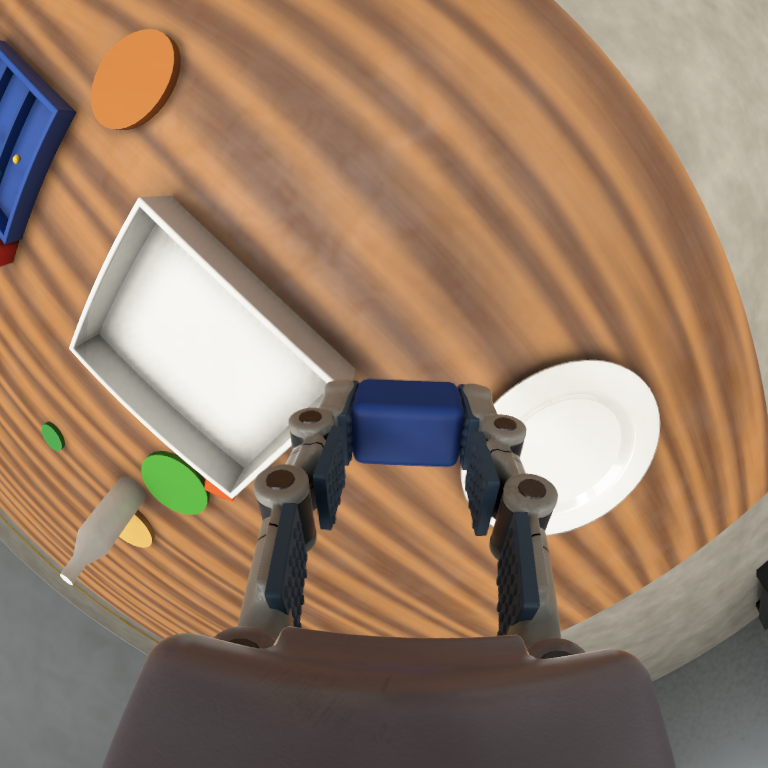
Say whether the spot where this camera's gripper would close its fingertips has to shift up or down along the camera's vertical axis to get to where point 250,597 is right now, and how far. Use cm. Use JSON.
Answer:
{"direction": "down", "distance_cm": 2.8}

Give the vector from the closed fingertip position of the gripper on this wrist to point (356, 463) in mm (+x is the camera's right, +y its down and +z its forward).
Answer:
(-35, 59, 220)

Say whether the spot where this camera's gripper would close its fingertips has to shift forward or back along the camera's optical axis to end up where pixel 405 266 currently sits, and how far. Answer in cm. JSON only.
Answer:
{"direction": "forward", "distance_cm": 13.6}

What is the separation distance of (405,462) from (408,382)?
0.101 feet

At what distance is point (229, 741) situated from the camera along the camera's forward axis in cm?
2.8

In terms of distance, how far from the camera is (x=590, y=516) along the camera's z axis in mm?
360

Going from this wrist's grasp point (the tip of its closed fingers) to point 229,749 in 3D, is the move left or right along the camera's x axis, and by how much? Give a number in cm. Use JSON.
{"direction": "left", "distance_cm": 2.7}

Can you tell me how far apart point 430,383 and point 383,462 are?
35 mm

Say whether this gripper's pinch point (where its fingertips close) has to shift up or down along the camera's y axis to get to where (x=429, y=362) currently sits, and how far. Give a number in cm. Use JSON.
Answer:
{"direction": "up", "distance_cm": 3.5}

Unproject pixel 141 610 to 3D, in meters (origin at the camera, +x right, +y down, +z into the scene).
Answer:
(-0.519, 0.484, 0.595)

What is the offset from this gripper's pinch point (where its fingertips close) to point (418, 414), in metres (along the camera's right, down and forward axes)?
(0.003, -0.007, -0.010)

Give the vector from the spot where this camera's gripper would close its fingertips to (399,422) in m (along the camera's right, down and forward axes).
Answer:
(-0.003, -0.004, -0.009)

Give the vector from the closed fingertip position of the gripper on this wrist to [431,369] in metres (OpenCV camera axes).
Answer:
(0.031, -0.029, 0.172)

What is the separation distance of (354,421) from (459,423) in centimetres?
3.7

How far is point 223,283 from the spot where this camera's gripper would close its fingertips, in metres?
0.180

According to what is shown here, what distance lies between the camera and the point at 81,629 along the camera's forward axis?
8.728 feet

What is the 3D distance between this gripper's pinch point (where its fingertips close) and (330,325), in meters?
0.180

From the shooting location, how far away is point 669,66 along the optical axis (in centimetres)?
68.7

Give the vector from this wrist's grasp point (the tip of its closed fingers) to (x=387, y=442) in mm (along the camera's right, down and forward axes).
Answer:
(-7, 4, -5)

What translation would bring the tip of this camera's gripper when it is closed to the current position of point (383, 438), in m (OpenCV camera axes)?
(-0.009, 0.002, -0.006)
